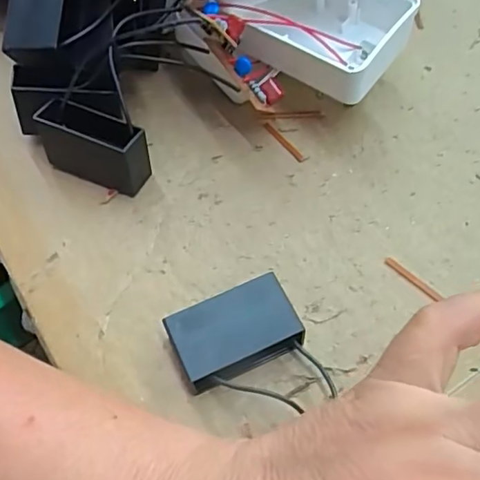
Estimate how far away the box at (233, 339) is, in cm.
20.6
